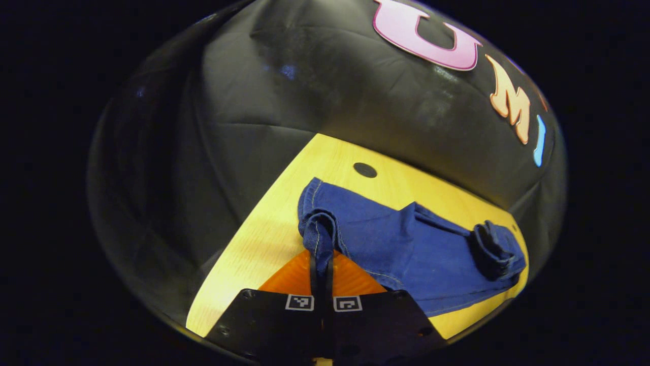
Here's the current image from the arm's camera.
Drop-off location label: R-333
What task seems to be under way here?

Handling or folding fabric

distance the yellow wooden table at (254, 244) and the point at (401, 244)
[cm] Just the number.

17.0

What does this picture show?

A wide-angle wrist view shows a gripper pinching blue fabric on a wooden surface, with dark cloth and colourful letters behind it.

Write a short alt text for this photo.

A gripper with orange fingers holds part of a blue cloth item on a light wooden surface.

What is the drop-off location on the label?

The drop-off location is R-333.

